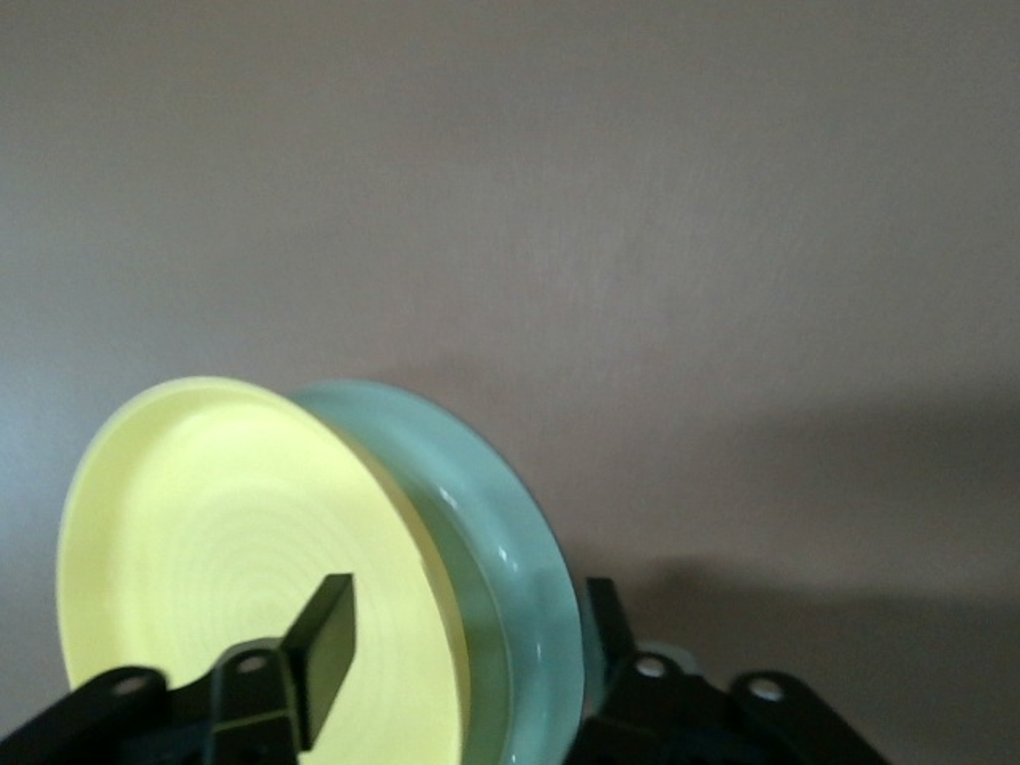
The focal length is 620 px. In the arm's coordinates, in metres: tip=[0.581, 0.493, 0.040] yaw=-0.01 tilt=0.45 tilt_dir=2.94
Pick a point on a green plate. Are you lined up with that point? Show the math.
Green plate: at (496, 558)
Going straight down, the gripper lands at: (534, 563)
Error right in the image ≈ -0.012 m
Error up in the image ≈ 0.002 m
Image right, in the arm's axes = (cos(yaw), sin(yaw)) = (cos(-0.01), sin(-0.01)) = (1.000, -0.010)
Image up, in the arm's axes = (-sin(yaw), cos(yaw)) = (0.010, 1.000)
Move = error right · image right + error up · image up = -0.012 · (1.000, -0.010) + 0.002 · (0.010, 1.000) = (-0.012, 0.002) m
New position = tip + move = (0.581, 0.493) + (-0.012, 0.002) = (0.569, 0.495) m
Length of the move = √((-0.012)² + 0.002²) = 0.012 m
Lined up (within 0.02 m)? 0.012 < 0.02, so yes
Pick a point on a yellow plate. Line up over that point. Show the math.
Yellow plate: at (239, 558)
Going straight down, the gripper lands at: (534, 563)
Error right in the image ≈ -0.117 m
Error up in the image ≈ -0.008 m
Image right, in the arm's axes = (cos(yaw), sin(yaw)) = (cos(-0.01), sin(-0.01)) = (1.000, -0.010)
Image up, in the arm's axes = (-sin(yaw), cos(yaw)) = (0.010, 1.000)
Move = error right · image right + error up · image up = -0.117 · (1.000, -0.010) + (-0.008) · (0.010, 1.000) = (-0.117, -0.007) m
New position = tip + move = (0.581, 0.493) + (-0.117, -0.007) = (0.464, 0.486) m
Length of the move = √((-0.117)² + (-0.007)²) = 0.117 m
Lined up already (within 0.02 m)? 0.117 ≥ 0.02, so no
